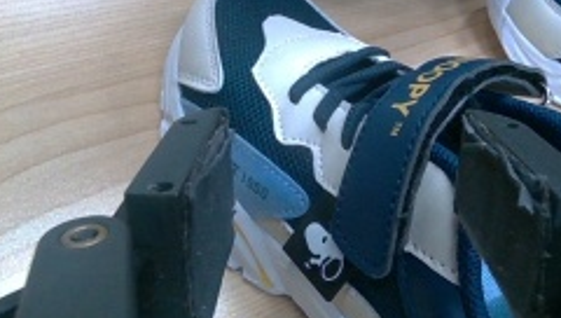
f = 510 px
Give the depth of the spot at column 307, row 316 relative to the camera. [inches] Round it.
7 in.
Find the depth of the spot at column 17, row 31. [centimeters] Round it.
21 cm.
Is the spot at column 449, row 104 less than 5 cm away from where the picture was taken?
No.
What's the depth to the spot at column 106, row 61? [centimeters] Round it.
22 cm.
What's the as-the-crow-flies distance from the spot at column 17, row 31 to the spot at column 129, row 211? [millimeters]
169 mm.
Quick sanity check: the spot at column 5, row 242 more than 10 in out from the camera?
No.
